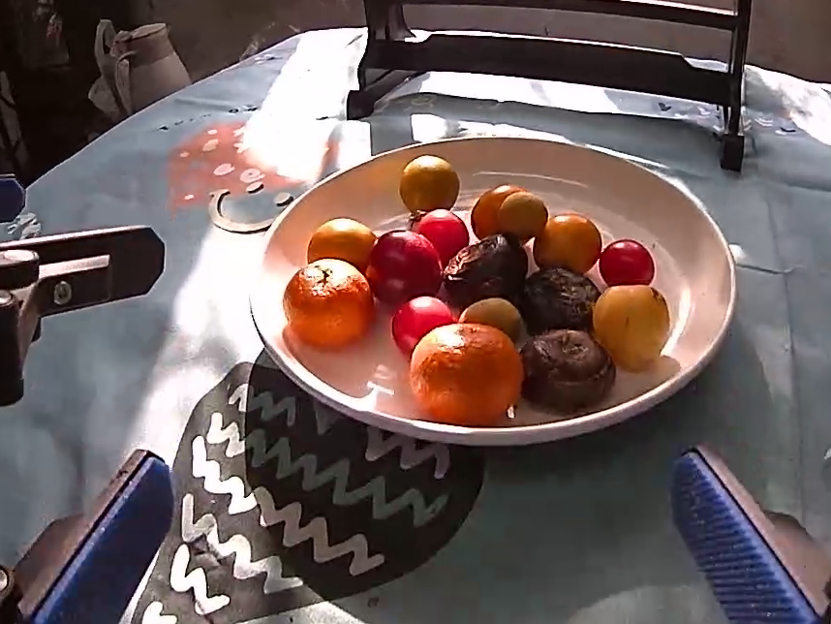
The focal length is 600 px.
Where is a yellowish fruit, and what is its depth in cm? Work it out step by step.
Position in the image: (630, 318)
Edge pixels: (631, 285), (631, 370)
Span in pixels = 370 − 285 = 85 px
Actual span ≈ 3.8 cm
Distance = focal length × actual span ÷ span in pixels = 600 × 3.8 ÷ 85 = 26.8 cm
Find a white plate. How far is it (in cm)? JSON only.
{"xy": [361, 379], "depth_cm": 27.3}
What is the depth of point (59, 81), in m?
1.465
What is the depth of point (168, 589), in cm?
20.3
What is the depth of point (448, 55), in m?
0.553
